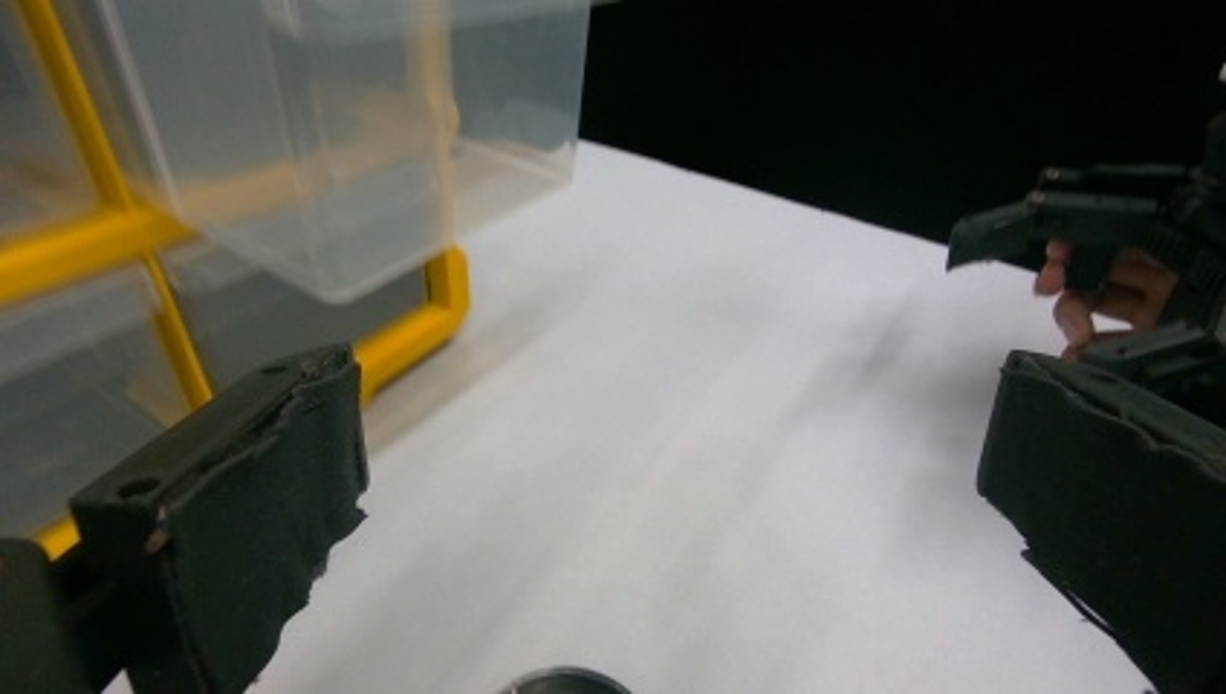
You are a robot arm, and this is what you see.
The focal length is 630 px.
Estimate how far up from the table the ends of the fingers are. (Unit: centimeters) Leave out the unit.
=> 14.3
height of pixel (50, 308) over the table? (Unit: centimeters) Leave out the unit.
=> 10.5
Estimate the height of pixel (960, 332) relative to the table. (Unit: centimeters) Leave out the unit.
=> 0.0
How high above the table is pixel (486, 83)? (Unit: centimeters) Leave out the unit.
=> 16.7
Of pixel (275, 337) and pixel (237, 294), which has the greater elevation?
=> pixel (237, 294)
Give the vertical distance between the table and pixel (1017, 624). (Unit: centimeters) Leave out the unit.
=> 0.0
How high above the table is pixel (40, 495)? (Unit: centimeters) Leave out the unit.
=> 4.1
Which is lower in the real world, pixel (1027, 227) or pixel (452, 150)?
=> pixel (1027, 227)
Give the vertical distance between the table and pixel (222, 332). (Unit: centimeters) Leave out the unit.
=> 6.8
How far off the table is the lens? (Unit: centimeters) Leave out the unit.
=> 21.7
